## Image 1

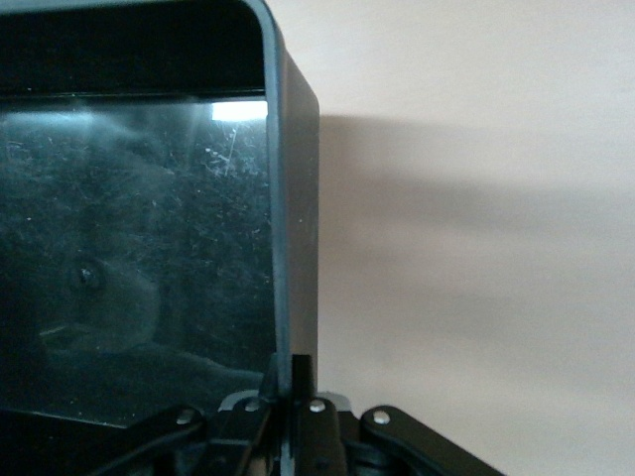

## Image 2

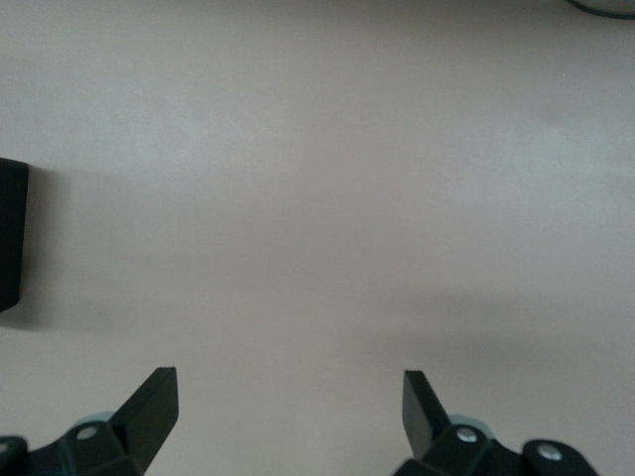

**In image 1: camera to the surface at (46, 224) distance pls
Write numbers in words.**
two hundred forty millimetres

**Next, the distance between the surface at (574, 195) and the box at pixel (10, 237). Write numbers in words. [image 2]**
eight hundred forty millimetres

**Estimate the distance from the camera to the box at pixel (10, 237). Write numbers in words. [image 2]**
five hundred fifty-five millimetres

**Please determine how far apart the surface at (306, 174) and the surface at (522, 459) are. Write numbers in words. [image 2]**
five hundred five millimetres

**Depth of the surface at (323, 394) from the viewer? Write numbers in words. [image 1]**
one hundred fifty-seven millimetres

